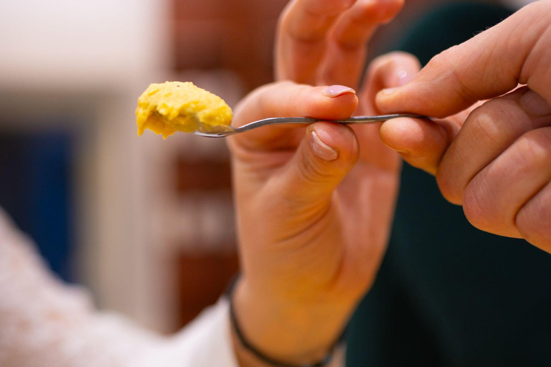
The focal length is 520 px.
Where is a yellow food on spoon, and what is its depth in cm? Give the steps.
Location: (180, 109)
Edge pixels: (136, 109), (231, 110)
Span in pixels = √((231 - 136)² + (110 - 109)²) = 95 px
True span ≈ 4.1 cm
Depth = focal length · true span / span in pixels = 520 · 4.1 / 95 = 22.4 cm
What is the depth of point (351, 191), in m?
0.311
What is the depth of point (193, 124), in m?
0.227
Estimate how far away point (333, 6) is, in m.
0.248
